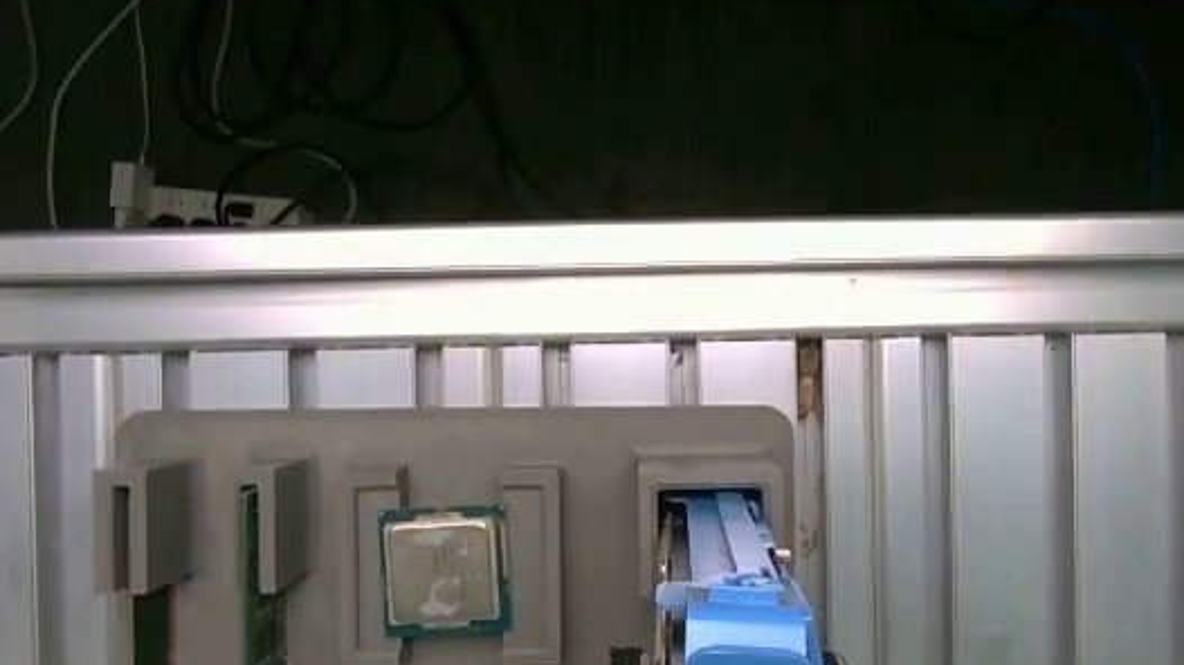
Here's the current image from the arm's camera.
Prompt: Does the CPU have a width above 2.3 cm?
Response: yes

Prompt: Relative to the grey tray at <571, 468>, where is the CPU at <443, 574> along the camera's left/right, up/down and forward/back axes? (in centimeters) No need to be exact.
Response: left: 4, down: 3, back: 1

